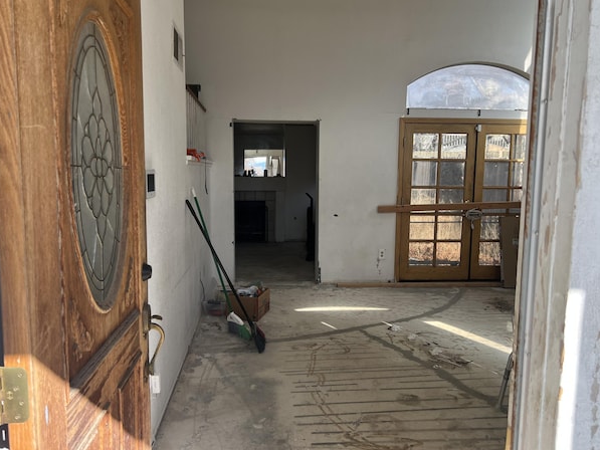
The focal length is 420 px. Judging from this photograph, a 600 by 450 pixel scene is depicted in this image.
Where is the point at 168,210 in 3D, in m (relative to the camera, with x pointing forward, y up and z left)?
(2.49, 0.09, 0.78)

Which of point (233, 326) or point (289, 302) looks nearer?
point (233, 326)

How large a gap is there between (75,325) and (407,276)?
16.4ft

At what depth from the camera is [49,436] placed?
0.78 meters

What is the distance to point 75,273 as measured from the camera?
0.91m

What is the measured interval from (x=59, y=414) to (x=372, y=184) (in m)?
4.87

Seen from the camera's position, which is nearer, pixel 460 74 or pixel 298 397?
pixel 298 397

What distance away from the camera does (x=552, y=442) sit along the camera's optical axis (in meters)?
0.78

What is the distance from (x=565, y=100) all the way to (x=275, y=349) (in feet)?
9.86

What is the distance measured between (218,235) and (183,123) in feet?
7.75

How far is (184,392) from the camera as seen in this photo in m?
2.66

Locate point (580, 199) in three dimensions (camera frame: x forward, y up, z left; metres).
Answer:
(0.73, 0.04, -0.48)

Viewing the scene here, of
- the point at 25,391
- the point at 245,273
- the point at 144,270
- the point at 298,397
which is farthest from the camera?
the point at 245,273

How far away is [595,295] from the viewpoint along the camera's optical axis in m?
0.73

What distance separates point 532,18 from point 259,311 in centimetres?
487

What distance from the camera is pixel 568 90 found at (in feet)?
2.43

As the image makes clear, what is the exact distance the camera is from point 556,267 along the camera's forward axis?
0.77 metres

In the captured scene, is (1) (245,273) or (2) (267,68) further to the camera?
(1) (245,273)

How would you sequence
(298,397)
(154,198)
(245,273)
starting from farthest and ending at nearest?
1. (245,273)
2. (298,397)
3. (154,198)

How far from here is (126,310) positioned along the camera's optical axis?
4.03 feet

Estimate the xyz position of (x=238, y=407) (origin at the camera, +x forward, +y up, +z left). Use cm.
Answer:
(252, -109, 37)

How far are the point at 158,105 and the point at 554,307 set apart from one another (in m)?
2.09

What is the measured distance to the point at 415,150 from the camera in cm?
541
